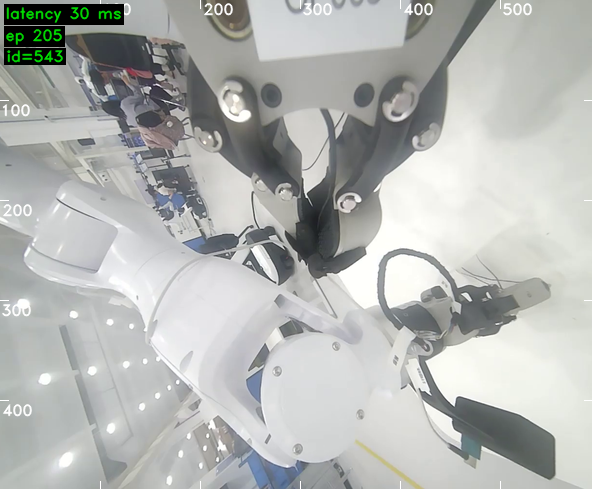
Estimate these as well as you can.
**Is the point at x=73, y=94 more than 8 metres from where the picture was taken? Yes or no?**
no

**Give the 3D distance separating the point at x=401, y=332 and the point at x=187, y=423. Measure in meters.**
7.61 metres

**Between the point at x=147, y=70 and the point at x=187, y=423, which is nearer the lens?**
the point at x=147, y=70

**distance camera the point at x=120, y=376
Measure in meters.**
5.40 metres

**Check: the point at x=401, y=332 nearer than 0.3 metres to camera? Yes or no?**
yes

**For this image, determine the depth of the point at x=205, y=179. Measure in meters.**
4.84 metres

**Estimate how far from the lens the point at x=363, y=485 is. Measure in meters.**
3.40 metres

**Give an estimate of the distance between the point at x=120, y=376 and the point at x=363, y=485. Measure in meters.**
5.68 metres

